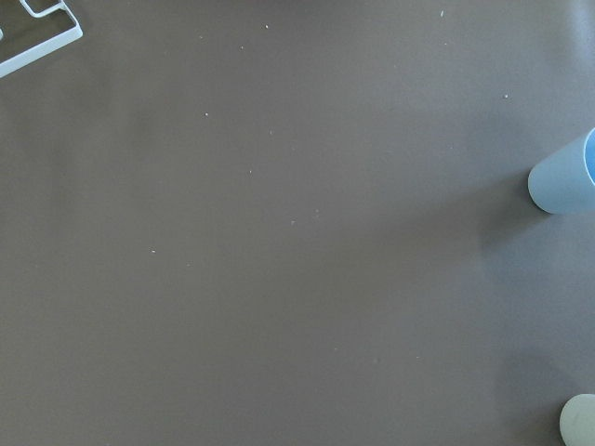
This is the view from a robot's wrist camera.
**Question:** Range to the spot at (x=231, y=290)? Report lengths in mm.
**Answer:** 369 mm

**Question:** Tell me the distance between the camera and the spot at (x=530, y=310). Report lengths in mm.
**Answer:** 424 mm

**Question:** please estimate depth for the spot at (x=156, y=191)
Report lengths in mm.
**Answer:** 371 mm

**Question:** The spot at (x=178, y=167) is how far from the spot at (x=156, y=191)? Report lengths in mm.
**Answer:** 28 mm

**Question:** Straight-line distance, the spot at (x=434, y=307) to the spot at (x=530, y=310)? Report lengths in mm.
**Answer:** 103 mm

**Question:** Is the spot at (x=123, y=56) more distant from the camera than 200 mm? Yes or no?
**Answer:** yes

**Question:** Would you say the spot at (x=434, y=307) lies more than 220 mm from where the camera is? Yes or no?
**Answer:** yes

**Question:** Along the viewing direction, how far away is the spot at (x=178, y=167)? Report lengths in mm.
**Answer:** 379 mm

